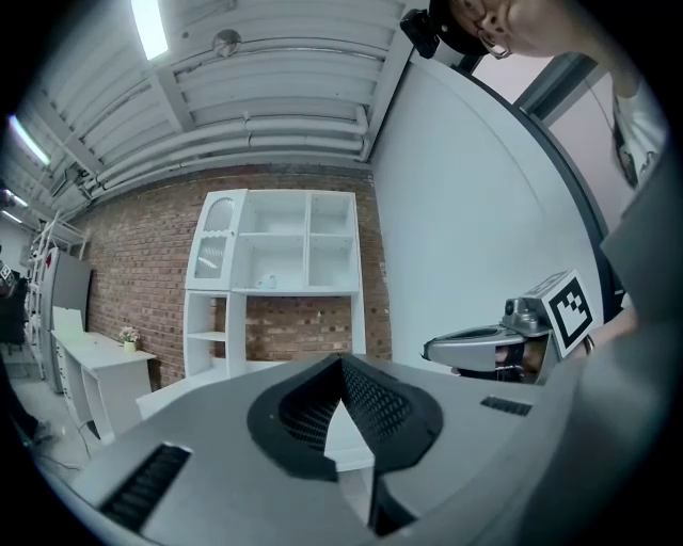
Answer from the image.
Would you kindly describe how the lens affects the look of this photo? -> The photo has a strong fisheye distortion, with dark, rounded corners.
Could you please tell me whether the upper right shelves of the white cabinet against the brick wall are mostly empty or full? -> Mostly empty
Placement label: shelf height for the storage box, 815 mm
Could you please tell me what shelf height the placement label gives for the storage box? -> The label gives a shelf height of 815 mm for the storage box.
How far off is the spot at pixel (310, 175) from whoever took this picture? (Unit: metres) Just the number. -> 1.354
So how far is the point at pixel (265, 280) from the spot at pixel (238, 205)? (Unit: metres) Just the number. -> 0.501
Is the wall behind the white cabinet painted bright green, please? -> No, the wall behind the white cabinet is brown brick.
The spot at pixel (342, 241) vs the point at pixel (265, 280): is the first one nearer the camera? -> No
